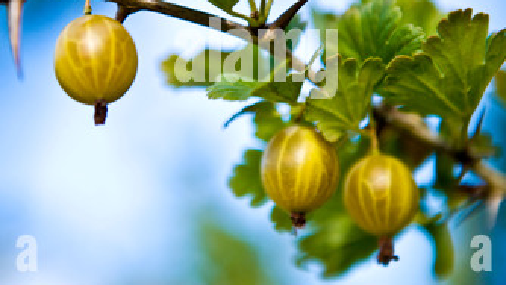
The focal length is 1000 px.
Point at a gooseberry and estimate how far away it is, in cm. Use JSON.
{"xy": [381, 199], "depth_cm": 21.1}
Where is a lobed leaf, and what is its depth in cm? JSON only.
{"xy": [452, 67], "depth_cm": 21.9}
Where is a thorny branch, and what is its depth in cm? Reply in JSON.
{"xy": [256, 37], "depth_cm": 21.2}
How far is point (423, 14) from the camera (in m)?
0.263
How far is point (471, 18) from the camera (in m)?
0.216
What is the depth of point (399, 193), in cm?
21.3
